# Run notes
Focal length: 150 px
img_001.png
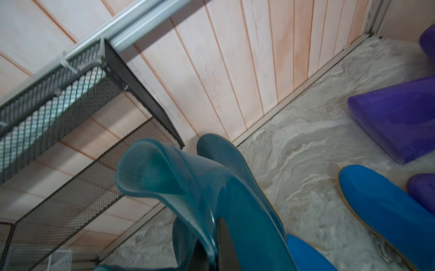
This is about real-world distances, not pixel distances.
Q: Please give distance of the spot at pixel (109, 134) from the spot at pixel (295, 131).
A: 17.9 inches
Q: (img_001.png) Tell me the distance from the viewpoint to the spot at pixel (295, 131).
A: 16.9 inches
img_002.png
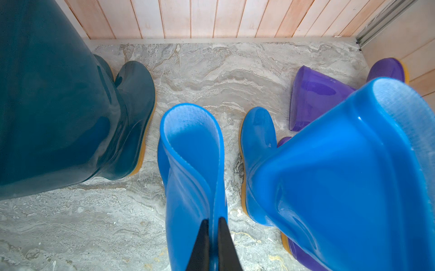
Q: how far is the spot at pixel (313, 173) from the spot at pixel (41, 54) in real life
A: 10.1 inches
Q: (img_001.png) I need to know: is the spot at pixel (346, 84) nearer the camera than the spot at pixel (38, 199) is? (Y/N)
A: N
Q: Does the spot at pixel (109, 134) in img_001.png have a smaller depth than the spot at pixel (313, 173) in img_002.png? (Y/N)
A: N
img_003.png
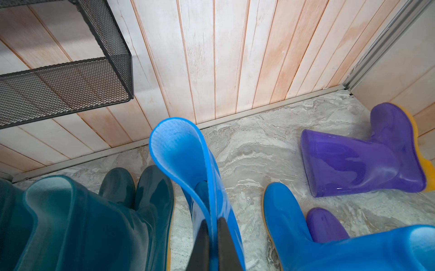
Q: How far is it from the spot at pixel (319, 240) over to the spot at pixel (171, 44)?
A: 18.9 inches
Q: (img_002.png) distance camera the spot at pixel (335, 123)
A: 5.1 inches
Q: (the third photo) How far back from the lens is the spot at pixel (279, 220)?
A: 12.2 inches
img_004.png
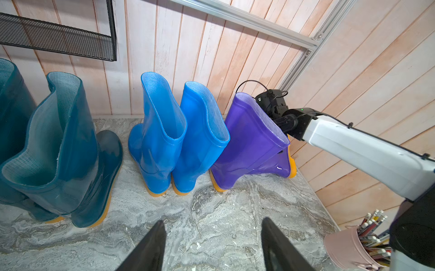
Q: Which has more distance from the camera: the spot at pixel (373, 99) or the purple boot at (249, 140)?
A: the spot at pixel (373, 99)
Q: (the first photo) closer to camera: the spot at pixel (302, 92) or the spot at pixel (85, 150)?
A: the spot at pixel (85, 150)
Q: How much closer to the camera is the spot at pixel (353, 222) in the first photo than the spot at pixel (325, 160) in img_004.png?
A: 14.5 inches
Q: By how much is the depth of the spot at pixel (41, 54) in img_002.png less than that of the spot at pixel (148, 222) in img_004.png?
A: 10.6 inches
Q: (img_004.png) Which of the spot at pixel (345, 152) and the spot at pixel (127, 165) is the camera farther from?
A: the spot at pixel (127, 165)
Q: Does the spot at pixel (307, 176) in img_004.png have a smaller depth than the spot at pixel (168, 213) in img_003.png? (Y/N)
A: N
